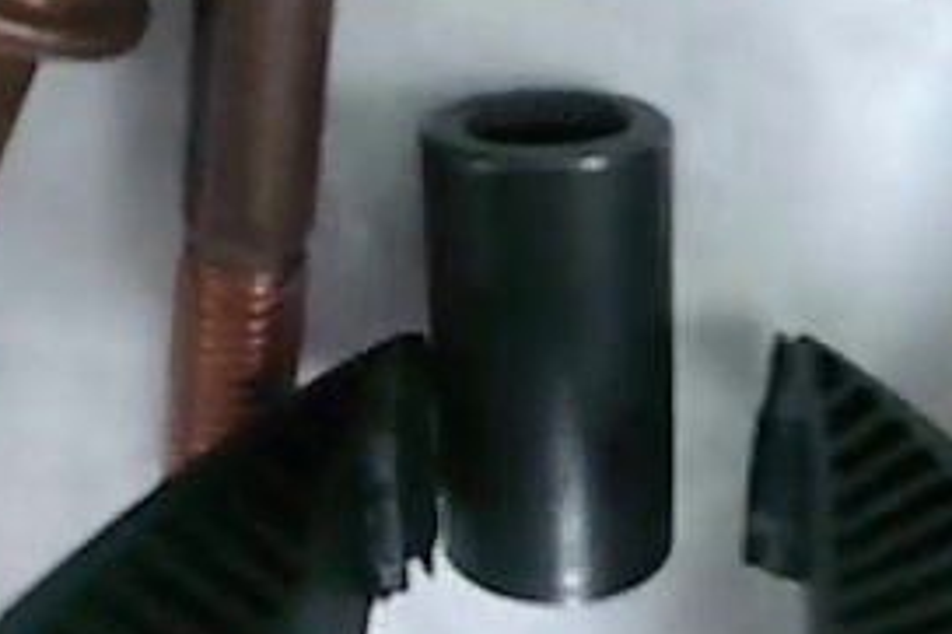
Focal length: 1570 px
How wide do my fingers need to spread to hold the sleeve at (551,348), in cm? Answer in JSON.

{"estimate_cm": 1.8}

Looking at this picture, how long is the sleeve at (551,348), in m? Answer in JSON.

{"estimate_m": 0.039}

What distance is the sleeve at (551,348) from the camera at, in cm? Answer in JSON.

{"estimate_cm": 11.4}

